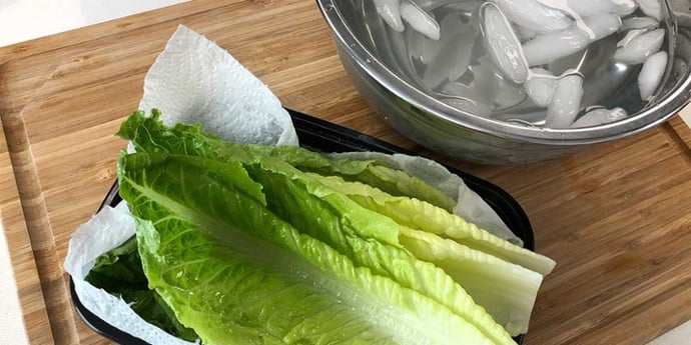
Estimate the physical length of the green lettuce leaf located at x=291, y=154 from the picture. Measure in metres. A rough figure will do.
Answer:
Somewhere around 0.20 metres.
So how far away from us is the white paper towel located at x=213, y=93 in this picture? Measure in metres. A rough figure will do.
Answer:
Depth: 0.65 metres.
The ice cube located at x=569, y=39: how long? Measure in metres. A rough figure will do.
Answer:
Approximately 0.07 metres.
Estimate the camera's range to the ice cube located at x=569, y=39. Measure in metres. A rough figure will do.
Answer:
Maybe 0.69 metres.
